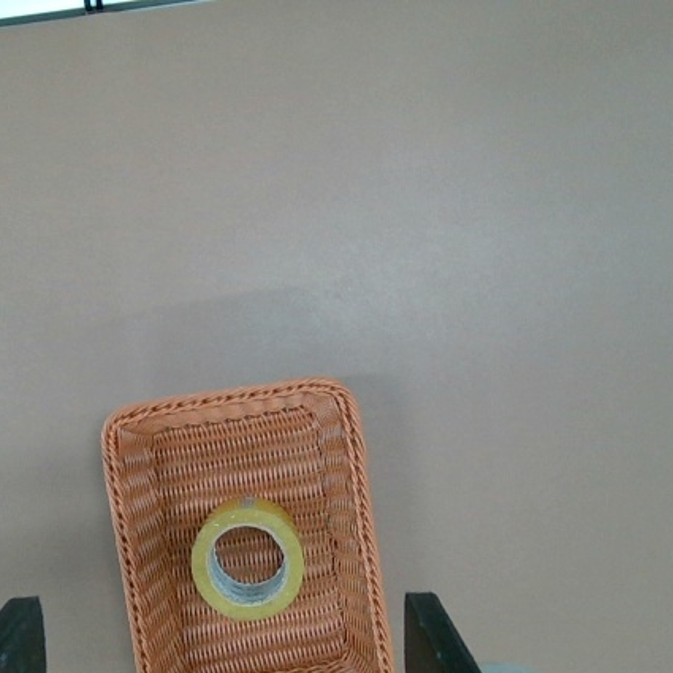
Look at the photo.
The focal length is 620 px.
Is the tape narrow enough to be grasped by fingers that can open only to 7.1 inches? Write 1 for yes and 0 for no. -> 1
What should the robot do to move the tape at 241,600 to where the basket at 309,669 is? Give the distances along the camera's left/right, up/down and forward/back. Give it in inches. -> right 2.8 inches, then down 3.3 inches, then forward 1.4 inches
